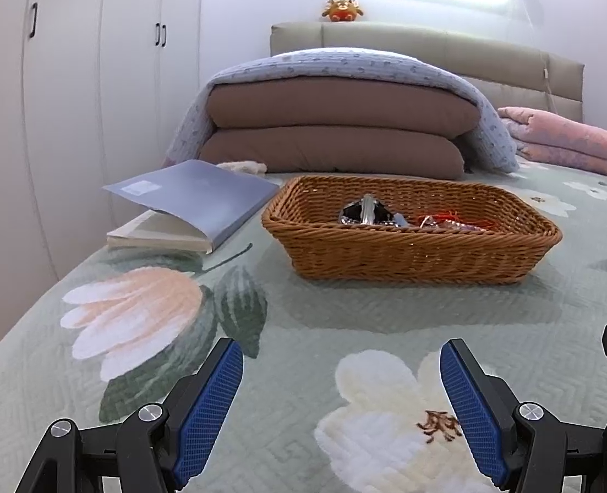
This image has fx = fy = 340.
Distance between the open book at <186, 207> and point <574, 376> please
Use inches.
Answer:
17
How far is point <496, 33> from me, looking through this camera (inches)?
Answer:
60
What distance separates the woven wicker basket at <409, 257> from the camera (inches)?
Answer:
11
